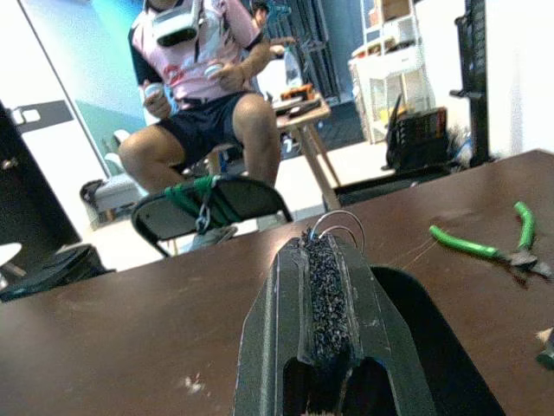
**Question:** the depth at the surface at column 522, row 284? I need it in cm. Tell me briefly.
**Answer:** Looks like 26.8 cm.

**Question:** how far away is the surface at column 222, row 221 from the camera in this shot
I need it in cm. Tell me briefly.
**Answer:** Around 87.6 cm.

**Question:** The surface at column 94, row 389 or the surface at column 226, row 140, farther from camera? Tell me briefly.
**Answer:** The surface at column 226, row 140, it's more distant.

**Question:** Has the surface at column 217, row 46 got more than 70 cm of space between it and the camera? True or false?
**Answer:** true

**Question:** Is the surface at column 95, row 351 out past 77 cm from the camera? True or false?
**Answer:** false

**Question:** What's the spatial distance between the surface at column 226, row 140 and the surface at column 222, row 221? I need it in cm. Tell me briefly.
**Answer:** They're about 37.9 cm apart.

